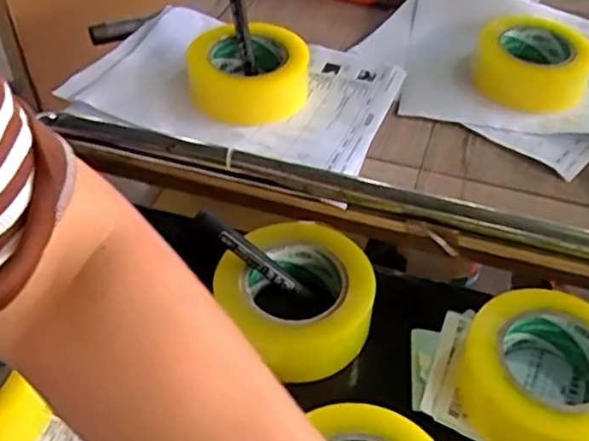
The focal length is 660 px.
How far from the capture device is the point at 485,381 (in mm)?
450

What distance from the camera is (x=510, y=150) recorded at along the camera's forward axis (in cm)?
62.7

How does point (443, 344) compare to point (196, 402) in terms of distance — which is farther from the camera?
point (443, 344)

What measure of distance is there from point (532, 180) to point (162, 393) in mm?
433

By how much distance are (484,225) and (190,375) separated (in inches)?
12.52

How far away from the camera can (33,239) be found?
0.277 meters

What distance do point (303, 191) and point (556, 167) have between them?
0.243 metres

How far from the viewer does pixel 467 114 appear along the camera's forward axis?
26.04 inches

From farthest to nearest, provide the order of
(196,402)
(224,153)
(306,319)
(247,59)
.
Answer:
(247,59) > (224,153) > (306,319) > (196,402)

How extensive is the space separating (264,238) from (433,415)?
0.189m

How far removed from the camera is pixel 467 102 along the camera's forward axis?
2.216 ft

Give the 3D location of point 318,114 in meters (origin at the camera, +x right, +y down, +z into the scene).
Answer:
(0.024, -0.107, 0.661)

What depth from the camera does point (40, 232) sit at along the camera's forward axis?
0.278 metres

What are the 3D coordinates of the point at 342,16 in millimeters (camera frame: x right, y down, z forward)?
(57, -245, 783)

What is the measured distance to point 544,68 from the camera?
2.131 feet

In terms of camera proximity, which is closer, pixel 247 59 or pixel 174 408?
pixel 174 408

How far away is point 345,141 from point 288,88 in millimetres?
74

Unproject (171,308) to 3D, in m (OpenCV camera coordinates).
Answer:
(-0.053, 0.038, 0.292)

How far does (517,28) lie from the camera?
2.253ft

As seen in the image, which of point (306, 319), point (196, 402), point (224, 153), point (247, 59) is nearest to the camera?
point (196, 402)

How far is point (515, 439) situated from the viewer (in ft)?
1.474

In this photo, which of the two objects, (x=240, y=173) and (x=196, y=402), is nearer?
(x=196, y=402)

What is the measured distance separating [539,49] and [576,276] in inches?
10.75
